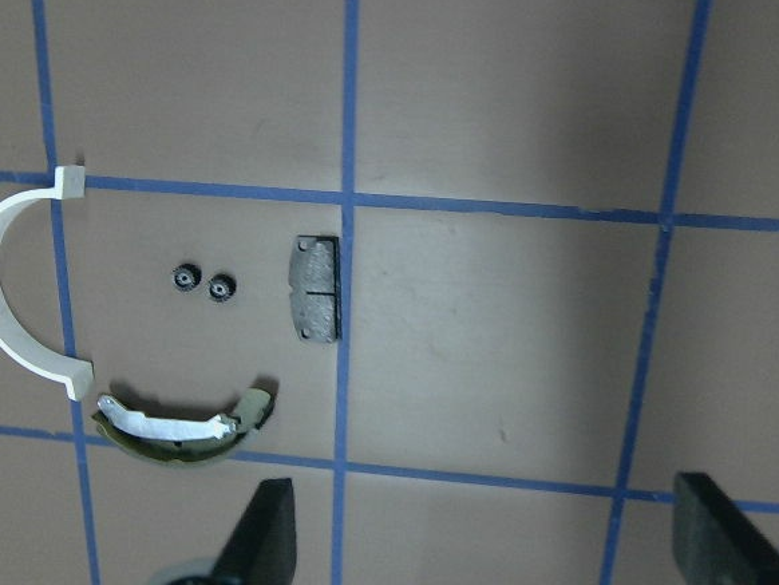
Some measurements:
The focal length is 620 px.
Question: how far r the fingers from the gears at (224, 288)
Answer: 15.9 in, roughly.

